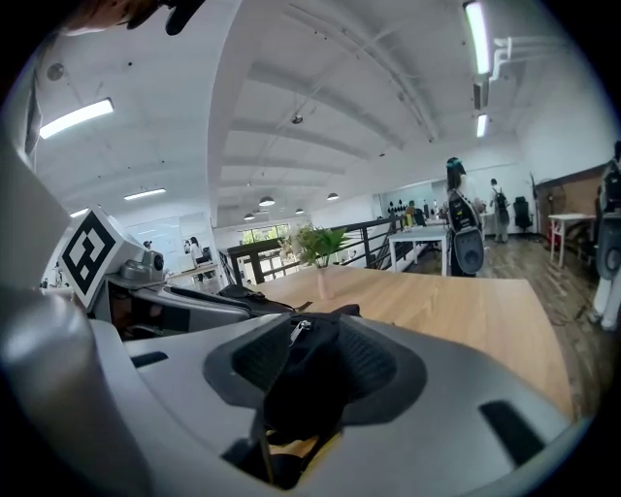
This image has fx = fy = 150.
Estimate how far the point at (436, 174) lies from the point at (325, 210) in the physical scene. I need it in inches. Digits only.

174.1

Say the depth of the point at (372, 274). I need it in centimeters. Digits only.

71.4

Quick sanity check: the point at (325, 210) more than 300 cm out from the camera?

Yes.

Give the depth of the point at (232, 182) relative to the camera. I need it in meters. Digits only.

4.161

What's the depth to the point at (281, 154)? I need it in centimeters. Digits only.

413.7

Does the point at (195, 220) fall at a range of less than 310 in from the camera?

Yes.

